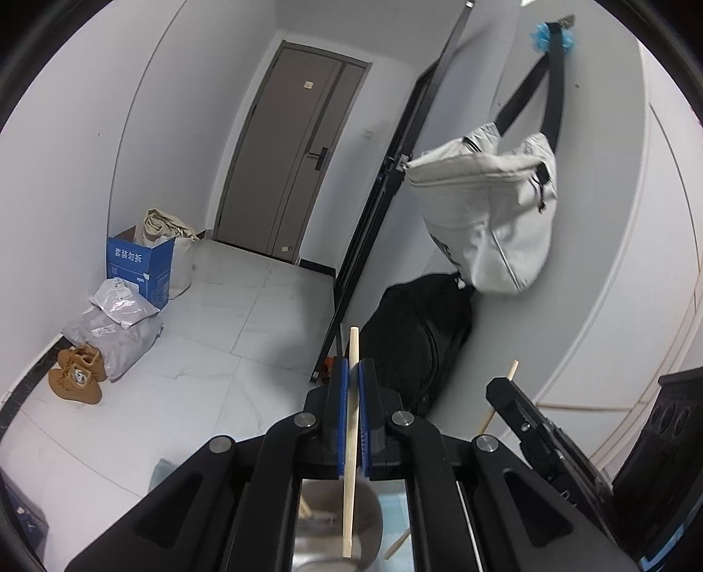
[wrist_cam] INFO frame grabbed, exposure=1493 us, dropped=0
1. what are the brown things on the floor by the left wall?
a pair of shoes
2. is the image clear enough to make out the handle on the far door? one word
yes
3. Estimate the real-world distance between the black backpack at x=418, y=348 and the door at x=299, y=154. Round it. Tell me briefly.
Roughly 86 in in a straight line.
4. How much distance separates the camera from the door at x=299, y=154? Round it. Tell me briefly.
It's about 82 in away.
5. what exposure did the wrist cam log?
1493 us
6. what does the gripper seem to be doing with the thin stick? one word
grasping
